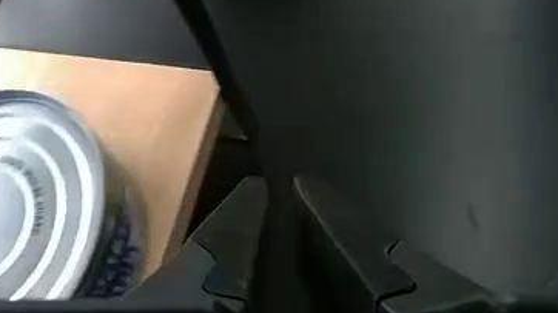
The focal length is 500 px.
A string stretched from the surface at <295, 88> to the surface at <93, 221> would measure 4.6 in.
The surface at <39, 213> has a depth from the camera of 5.2 in.
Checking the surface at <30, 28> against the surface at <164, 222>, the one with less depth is the surface at <164, 222>.
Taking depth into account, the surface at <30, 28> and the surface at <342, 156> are 7.7 in apart.
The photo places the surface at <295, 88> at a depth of 8.8 in.
